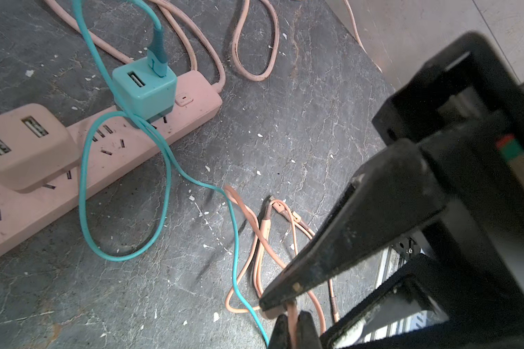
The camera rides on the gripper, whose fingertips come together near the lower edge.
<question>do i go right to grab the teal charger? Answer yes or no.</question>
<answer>no</answer>
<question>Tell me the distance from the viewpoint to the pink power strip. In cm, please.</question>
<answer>15.6 cm</answer>
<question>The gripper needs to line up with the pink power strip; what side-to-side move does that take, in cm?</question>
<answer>18.2 cm to the left</answer>
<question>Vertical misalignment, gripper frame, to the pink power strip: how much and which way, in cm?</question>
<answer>0.8 cm up</answer>
